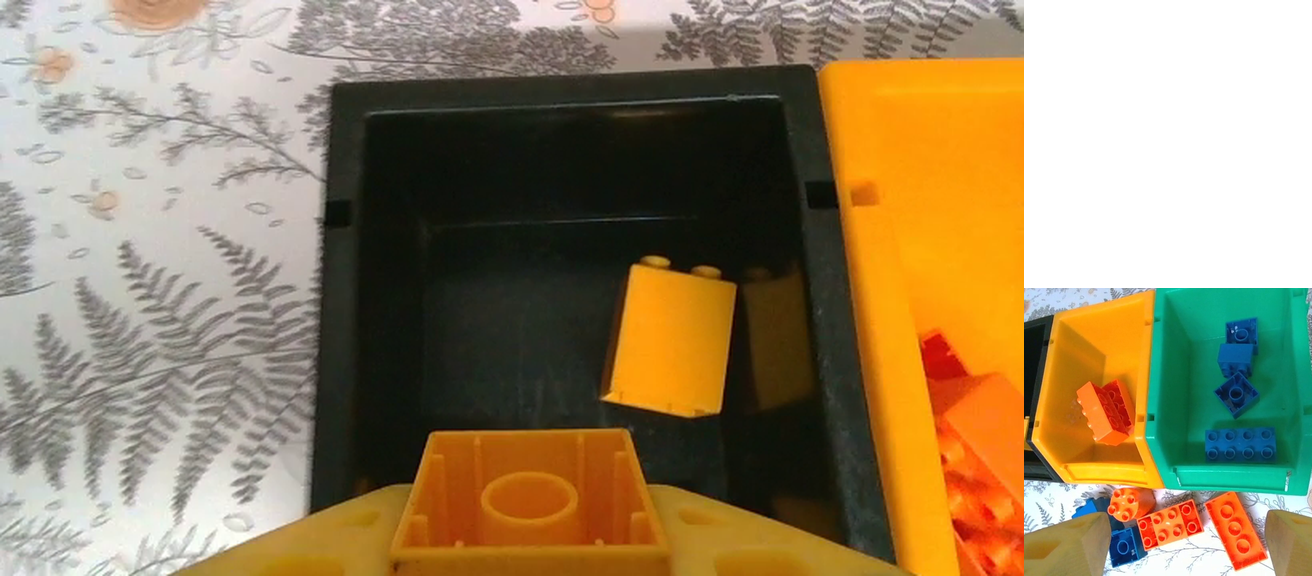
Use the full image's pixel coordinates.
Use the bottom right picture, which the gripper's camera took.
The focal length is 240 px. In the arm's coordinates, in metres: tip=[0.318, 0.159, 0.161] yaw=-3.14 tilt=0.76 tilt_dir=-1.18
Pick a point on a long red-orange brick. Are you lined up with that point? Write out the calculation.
Long red-orange brick: pixel (1236, 529)
Going straight down, the gripper lands at: (1236, 505)
Error right in the image: about -0.002 m
Error up in the image: about -0.021 m
Image right, in the arm's axes = (cos(yaw), sin(yaw)) = (cos(-3.14), sin(-3.14)) = (-1.000, -0.002)
Image up, in the arm's axes = (-sin(yaw), cos(yaw)) = (0.002, -1.000)
Move = error right * image right + error up * image up = -0.002 * (-1.000, -0.002) + (-0.021) * (0.002, -1.000) = (0.002, 0.021) m
New position = tip + move = (0.318, 0.159) + (0.002, 0.021) = (0.320, 0.180) m
Distance to move = sqrt(0.002^2 + 0.021^2) = 0.021 m
Lined up (within 0.02 m)? 0.021 >= 0.02, so no
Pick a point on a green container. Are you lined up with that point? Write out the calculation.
Green container: pixel (1171, 378)
Going straight down, the gripper lands at: (1236, 505)
Error right in the image: about -0.043 m
Error up in the image: about 0.111 m
Image right, in the arm's axes = (cos(yaw), sin(yaw)) = (cos(-3.14), sin(-3.14)) = (-1.000, -0.002)
Image up, in the arm's axes = (-sin(yaw), cos(yaw)) = (0.002, -1.000)
Move = error right * image right + error up * image up = -0.043 * (-1.000, -0.002) + 0.111 * (0.002, -1.000) = (0.043, -0.111) m
New position = tip + move = (0.318, 0.159) + (0.043, -0.111) = (0.361, 0.048) m
Distance to move = sqrt(0.043^2 + (-0.111)^2) = 0.119 m
Lined up (within 0.02 m)? 0.119 >= 0.02, so no
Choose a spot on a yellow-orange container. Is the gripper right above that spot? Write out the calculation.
Yellow-orange container: pixel (1086, 336)
Going straight down, the gripper lands at: (1236, 505)
Error right in the image: about -0.152 m
Error up in the image: about 0.187 m
Image right, in the arm's axes = (cos(yaw), sin(yaw)) = (cos(-3.14), sin(-3.14)) = (-1.000, -0.002)
Image up, in the arm's axes = (-sin(yaw), cos(yaw)) = (0.002, -1.000)
Move = error right * image right + error up * image up = -0.152 * (-1.000, -0.002) + 0.187 * (0.002, -1.000) = (0.152, -0.187) m
New position = tip + move = (0.318, 0.159) + (0.152, -0.187) = (0.470, -0.028) m
Distance to move = sqrt(0.152^2 + (-0.187)^2) = 0.241 m
Lined up (within 0.02 m)? 0.241 >= 0.02, so no
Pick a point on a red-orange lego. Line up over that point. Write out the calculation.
Red-orange lego: pixel (1104, 412)
Going straight down, the gripper lands at: (1236, 505)
Error right in the image: about -0.117 m
Error up in the image: about 0.091 m
Image right, in the arm's axes = (cos(yaw), sin(yaw)) = (cos(-3.14), sin(-3.14)) = (-1.000, -0.002)
Image up, in the arm's axes = (-sin(yaw), cos(yaw)) = (0.002, -1.000)
Move = error right * image right + error up * image up = -0.117 * (-1.000, -0.002) + 0.091 * (0.002, -1.000) = (0.117, -0.091) m
New position = tip + move = (0.318, 0.159) + (0.117, -0.091) = (0.435, 0.068) m
Distance to move = sqrt(0.117^2 + (-0.091)^2) = 0.148 m
Lined up to begin with (within 0.02 m)? 0.148 >= 0.02, so no
